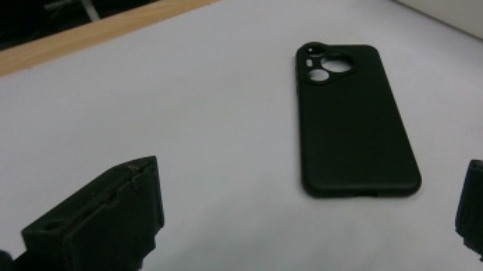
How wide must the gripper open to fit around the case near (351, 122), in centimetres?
~7.5 cm
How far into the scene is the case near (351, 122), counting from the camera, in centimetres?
~22.3 cm
